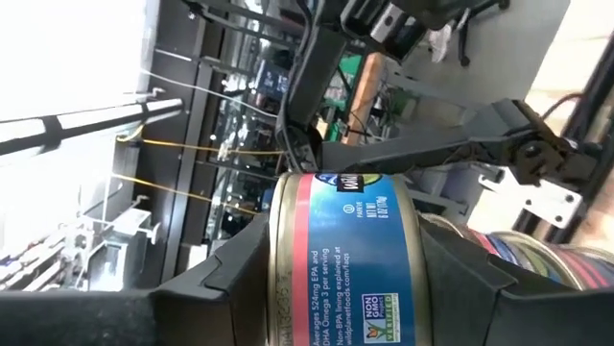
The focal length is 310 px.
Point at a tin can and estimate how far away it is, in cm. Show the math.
Pixel: (348, 293)
Endpoints: (270, 259), (423, 259)
Size in the image = 423 − 270 = 153 px
True size ≈ 4.4 cm
Depth = focal length × true size ÷ size in the image = 310 × 4.4 ÷ 153 = 8.9 cm
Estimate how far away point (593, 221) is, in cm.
39.9
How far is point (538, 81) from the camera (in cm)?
52.6
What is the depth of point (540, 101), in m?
0.513
